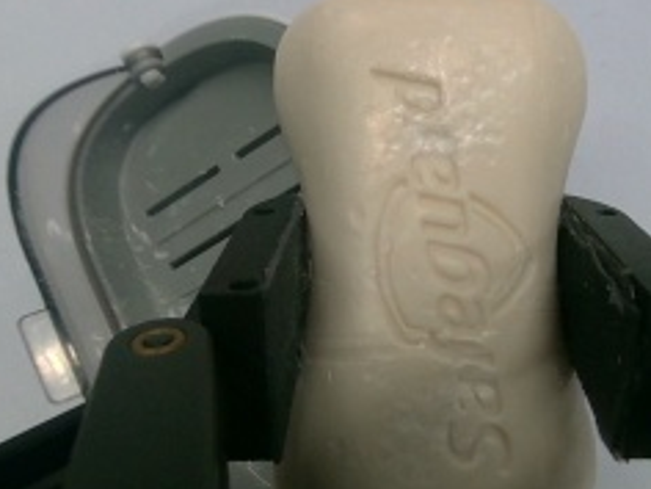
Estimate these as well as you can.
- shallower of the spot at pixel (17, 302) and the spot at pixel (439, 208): spot at pixel (439, 208)
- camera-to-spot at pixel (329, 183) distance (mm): 96
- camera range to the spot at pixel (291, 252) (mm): 92
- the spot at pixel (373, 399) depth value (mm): 91
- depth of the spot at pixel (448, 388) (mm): 89
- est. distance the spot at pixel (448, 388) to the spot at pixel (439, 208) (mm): 28
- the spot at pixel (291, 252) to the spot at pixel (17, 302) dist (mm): 135
